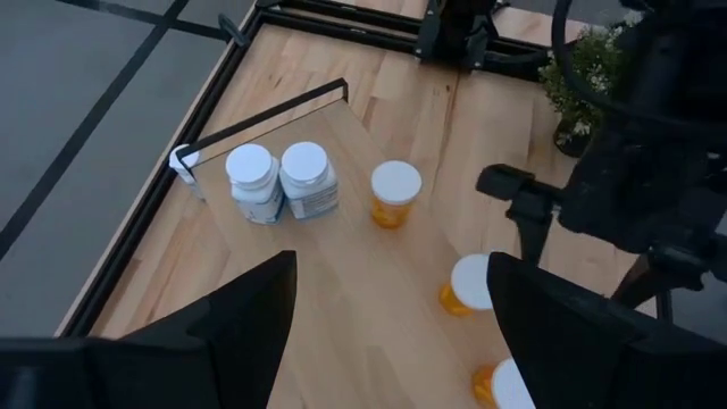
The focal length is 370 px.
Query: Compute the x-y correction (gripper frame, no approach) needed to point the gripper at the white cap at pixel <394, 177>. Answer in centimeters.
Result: Right: 1.4 cm, down: 3.2 cm.
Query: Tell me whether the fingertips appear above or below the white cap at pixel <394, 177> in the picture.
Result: Below.
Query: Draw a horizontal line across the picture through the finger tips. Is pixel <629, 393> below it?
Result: Yes.
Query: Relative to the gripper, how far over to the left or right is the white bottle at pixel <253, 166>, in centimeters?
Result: Left: 10.7 cm.
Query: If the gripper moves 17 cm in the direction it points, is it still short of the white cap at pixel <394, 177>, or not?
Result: Yes.
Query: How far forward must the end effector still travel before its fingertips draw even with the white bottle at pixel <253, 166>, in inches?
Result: 8.3 in.
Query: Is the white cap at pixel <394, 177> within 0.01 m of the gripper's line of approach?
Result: No.
